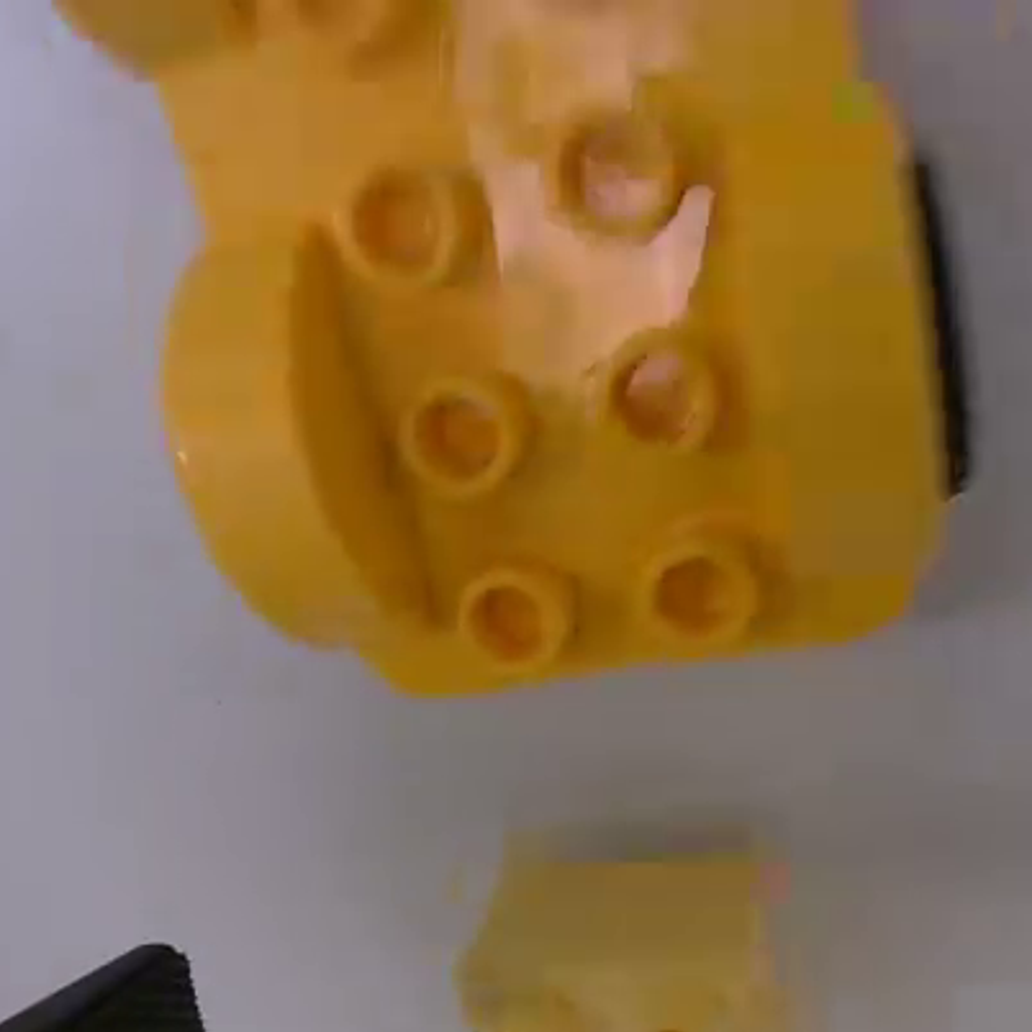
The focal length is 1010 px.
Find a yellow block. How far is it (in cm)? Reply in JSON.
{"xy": [550, 358], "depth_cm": 7.4}
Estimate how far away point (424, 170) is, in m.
0.070
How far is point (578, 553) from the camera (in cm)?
8.0
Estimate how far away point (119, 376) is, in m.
0.102
